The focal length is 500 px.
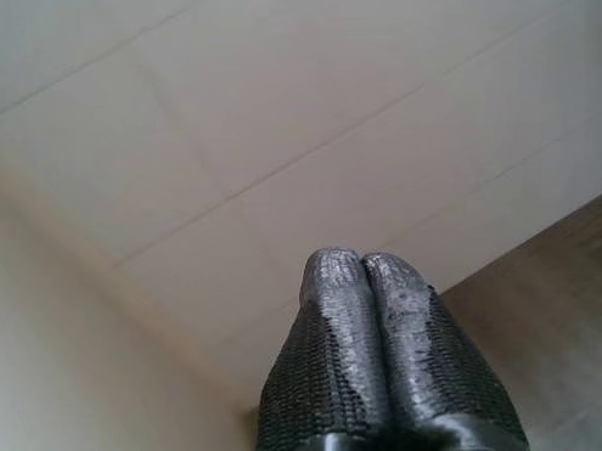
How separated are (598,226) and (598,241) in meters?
0.040

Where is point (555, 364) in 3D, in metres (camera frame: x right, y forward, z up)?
(0.440, 0.830, -0.240)

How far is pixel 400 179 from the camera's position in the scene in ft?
2.645

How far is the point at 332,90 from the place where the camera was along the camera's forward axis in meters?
0.670

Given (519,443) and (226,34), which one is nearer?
(519,443)

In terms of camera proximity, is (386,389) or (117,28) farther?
(117,28)

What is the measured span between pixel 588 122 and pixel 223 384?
82.9 cm

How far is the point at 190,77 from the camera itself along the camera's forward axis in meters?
0.589

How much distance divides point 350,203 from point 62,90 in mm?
437

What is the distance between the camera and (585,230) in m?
0.966

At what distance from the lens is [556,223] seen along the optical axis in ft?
3.312

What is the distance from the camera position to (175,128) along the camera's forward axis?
0.621 m

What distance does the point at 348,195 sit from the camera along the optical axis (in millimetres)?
790

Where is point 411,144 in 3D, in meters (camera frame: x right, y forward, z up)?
(0.176, 0.776, 0.130)

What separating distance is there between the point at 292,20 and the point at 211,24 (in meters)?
0.098

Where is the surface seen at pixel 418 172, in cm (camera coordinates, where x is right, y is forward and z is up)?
(19.6, 81.0, 8.9)

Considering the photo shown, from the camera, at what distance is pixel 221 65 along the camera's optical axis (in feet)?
1.943

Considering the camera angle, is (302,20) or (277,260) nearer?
(302,20)

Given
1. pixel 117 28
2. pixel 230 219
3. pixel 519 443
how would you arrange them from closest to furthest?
pixel 519 443
pixel 117 28
pixel 230 219

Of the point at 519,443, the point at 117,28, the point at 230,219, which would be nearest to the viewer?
the point at 519,443

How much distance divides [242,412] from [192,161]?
567 millimetres

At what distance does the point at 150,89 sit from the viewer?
1.907ft

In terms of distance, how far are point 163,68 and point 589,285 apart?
2.682ft
